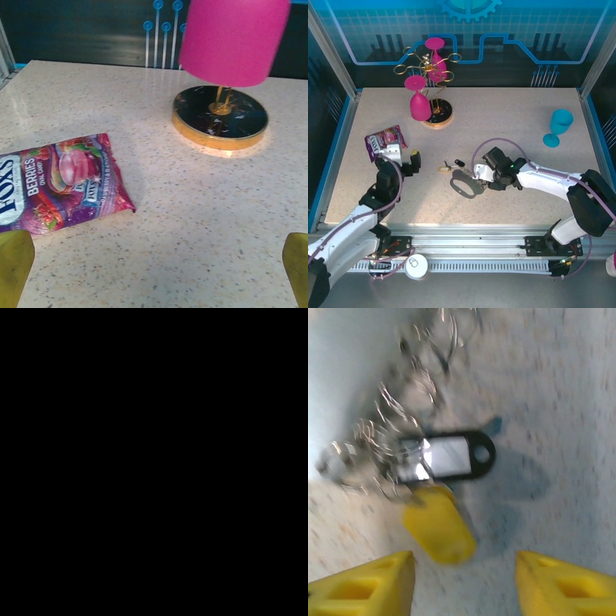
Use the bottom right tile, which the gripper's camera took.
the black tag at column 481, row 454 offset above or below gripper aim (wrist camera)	Up by 1.0 in.
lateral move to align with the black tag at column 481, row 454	Right by 0.3 in.
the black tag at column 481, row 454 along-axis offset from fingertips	1.6 in.
